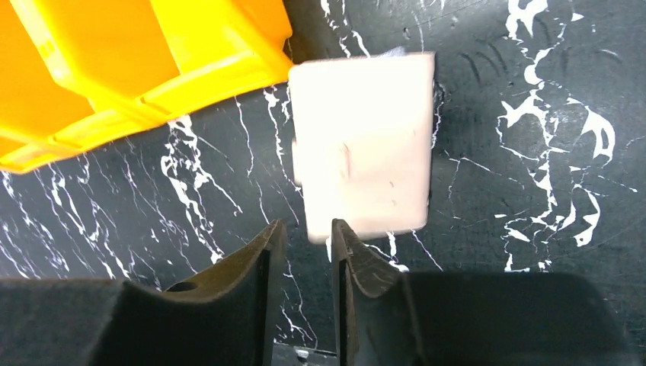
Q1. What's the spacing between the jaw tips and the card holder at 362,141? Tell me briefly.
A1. I'd put it at 45 millimeters.

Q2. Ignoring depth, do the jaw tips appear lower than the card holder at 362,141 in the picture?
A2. Yes.

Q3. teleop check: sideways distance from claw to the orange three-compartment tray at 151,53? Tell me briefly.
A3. Maybe 109 millimeters left.

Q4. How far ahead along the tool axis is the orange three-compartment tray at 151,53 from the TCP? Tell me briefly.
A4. 134 millimeters from the fingertips.

